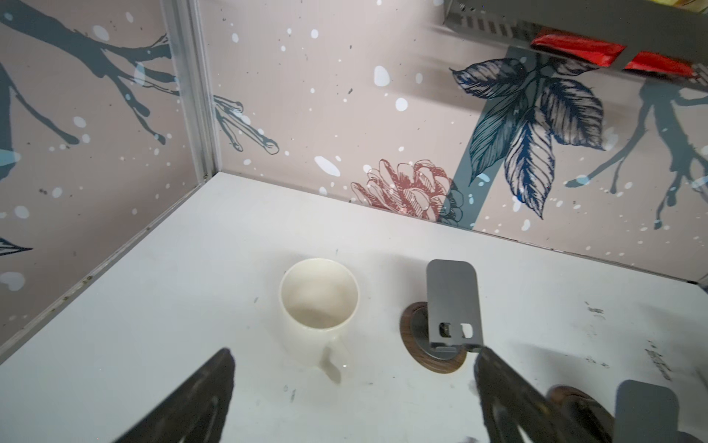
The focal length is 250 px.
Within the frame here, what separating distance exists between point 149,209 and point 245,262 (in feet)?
0.783

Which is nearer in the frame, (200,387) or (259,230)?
(200,387)

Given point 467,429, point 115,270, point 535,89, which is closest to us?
point 467,429

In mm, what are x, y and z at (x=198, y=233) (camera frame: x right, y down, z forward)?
(-254, 28, 412)

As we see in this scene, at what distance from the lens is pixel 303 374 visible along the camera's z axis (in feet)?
0.934

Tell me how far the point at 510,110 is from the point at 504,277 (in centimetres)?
29.3

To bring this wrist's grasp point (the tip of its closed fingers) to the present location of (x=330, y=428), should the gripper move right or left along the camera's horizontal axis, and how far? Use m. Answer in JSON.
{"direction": "left", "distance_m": 0.022}

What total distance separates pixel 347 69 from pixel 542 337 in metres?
0.529

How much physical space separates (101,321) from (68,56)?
0.298 m

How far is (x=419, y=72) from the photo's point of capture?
45.2 cm

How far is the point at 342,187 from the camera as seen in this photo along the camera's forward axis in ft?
1.932

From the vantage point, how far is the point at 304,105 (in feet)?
1.653

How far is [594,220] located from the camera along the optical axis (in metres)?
0.557

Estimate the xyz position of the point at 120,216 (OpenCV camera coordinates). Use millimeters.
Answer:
(-381, 2, 408)

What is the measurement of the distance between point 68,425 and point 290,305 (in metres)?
0.209

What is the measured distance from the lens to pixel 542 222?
574 mm

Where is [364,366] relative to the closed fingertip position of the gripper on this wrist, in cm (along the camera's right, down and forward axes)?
(1.6, 12.1, 21.0)

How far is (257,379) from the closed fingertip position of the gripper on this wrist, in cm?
23.7

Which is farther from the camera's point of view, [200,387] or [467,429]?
[467,429]

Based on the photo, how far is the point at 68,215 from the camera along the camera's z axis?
334 mm

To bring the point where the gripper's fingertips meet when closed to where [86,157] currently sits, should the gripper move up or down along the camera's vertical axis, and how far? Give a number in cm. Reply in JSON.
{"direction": "up", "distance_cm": 12.6}

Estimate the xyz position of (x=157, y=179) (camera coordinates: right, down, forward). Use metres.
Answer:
(-0.366, -0.063, 0.465)

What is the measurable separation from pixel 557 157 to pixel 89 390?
2.510 ft

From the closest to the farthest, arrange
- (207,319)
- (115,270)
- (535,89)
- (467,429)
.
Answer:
1. (467,429)
2. (207,319)
3. (115,270)
4. (535,89)

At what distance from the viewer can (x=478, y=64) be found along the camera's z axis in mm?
436

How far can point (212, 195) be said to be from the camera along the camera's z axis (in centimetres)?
48.9

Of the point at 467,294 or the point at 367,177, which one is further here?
the point at 367,177
